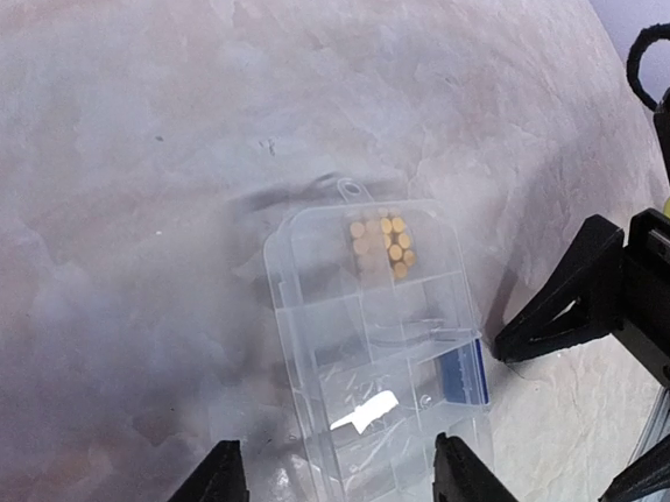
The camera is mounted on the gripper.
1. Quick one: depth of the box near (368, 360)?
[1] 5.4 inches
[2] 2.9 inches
1
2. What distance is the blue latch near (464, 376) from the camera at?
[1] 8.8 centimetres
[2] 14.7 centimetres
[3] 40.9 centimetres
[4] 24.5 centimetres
2
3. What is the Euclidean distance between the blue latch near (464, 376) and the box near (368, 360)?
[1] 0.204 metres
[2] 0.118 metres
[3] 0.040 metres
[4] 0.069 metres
3
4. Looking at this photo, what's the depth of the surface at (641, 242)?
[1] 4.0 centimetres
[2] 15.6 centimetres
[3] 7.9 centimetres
2
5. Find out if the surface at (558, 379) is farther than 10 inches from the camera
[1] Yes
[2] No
2
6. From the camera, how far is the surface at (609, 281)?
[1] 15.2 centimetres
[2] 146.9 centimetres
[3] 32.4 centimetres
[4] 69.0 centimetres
1
